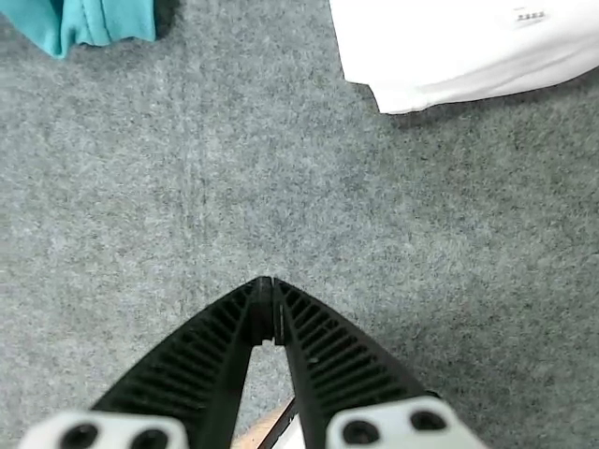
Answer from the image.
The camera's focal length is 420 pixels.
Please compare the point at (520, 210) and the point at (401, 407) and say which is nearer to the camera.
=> The point at (401, 407).
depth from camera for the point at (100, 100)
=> 19.2 cm.
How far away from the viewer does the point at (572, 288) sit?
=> 19.1 cm.
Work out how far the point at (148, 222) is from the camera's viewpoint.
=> 20.3 cm.
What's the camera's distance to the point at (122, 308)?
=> 21.5 cm.
